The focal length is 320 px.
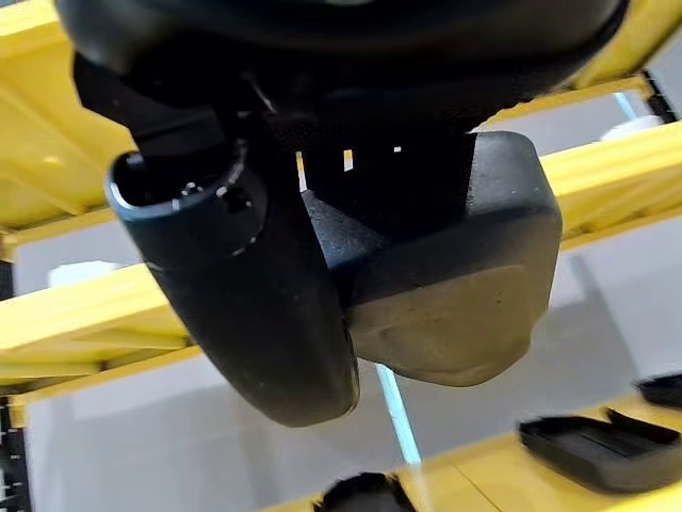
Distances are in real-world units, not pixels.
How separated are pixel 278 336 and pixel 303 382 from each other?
16mm

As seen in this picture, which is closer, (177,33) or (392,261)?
(177,33)

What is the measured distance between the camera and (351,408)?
88 mm

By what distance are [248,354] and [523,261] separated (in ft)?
0.218

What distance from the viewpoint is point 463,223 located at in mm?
73

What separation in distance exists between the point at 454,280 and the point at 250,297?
4.6 centimetres

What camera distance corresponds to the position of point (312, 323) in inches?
2.68

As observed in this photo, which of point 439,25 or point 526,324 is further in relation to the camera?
point 526,324

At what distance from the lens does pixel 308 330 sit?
68 mm

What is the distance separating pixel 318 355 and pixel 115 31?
0.065m

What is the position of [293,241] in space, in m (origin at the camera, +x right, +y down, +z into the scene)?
(-0.009, -0.005, 0.061)

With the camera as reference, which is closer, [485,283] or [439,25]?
[439,25]

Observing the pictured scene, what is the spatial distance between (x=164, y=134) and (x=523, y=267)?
0.080 m

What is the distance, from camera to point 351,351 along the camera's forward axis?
83 mm

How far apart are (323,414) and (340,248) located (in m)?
0.044

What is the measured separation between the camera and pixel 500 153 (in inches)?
3.12

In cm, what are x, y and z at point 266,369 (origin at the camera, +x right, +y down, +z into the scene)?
(-1.6, 2.3, 7.1)

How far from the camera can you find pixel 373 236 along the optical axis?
3.02 inches

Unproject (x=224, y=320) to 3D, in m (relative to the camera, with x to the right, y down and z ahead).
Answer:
(-0.022, 0.011, 0.063)

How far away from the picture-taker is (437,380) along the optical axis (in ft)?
0.342

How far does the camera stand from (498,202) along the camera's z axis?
0.240 ft
